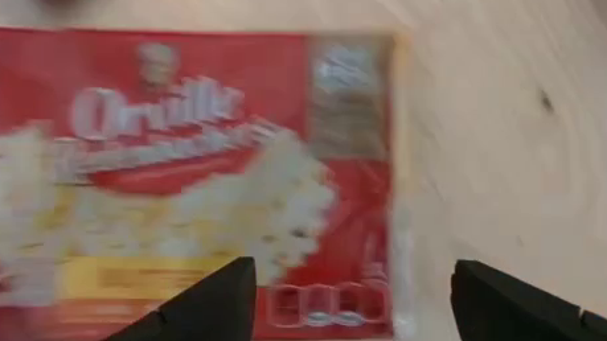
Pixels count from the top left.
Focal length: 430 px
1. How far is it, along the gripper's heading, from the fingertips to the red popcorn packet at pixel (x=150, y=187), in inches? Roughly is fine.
About 1 in.
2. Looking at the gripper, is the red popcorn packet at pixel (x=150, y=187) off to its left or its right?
Left.
